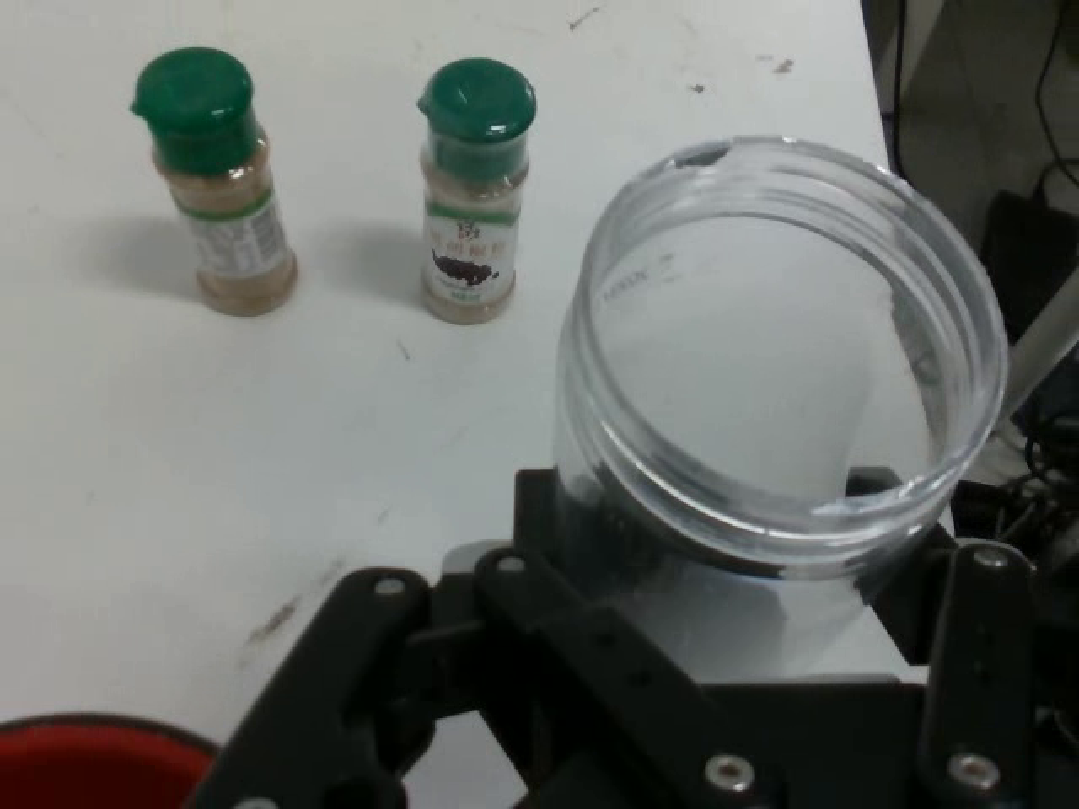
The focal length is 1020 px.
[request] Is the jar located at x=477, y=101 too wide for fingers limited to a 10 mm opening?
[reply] yes
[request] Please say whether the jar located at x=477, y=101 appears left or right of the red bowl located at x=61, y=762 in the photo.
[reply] right
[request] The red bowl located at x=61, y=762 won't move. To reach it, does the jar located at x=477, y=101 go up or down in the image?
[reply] down
